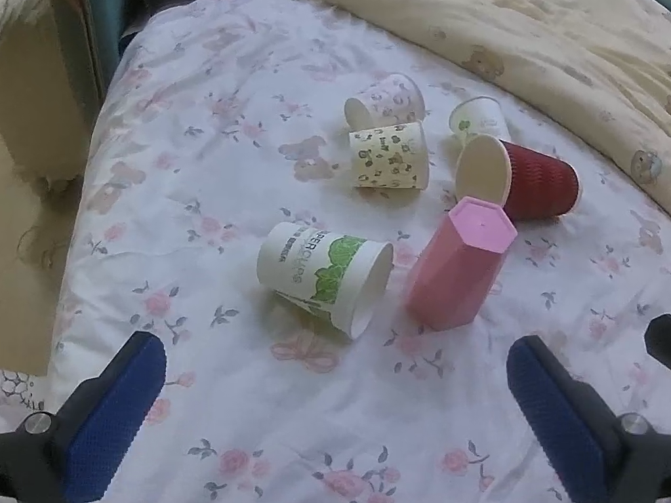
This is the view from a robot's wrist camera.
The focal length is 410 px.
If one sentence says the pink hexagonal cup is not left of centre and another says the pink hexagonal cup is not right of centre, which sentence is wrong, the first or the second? the second
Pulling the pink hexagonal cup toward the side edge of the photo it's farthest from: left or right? left
